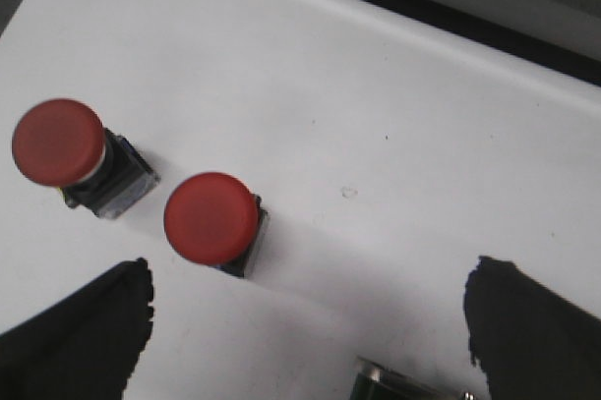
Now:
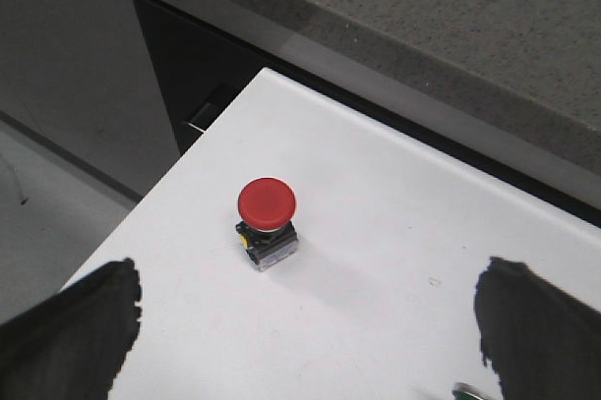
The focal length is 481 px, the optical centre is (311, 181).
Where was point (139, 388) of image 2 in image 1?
out of view
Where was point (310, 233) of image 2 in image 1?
[176, 152]
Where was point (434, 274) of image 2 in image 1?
[347, 182]
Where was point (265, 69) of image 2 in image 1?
out of view
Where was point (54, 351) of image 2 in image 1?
on the gripper
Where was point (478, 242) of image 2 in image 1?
[405, 127]
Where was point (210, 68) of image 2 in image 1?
out of view
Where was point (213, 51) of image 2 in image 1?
out of view
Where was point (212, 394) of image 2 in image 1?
hidden
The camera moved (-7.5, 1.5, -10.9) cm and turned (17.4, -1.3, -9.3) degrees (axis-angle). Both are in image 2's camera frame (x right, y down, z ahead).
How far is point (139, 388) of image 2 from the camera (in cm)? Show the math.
Same point in image 1: out of view, so can't triangulate
Estimated depth ≈ 31.8 cm
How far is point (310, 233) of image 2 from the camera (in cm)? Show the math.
Same point in image 1: (176, 152)
Lens distortion: small
With the camera's turn undone = (176, 152) rotated by (-17.4, 1.3, 9.3) degrees = (179, 278)
Disparity in x = 179 - 310 = -131 px
Pixels from centre = 179 - 311 = -132 px
Depth = (focal length × move right - pixels from centre × move ahead) / disparity = (481 × (-7.5) - (-132) × (-10.9)) / (-131) = (-3607.5 - 1438.8) / (-131) = -5046.3 / (-131) = 38.5 cm
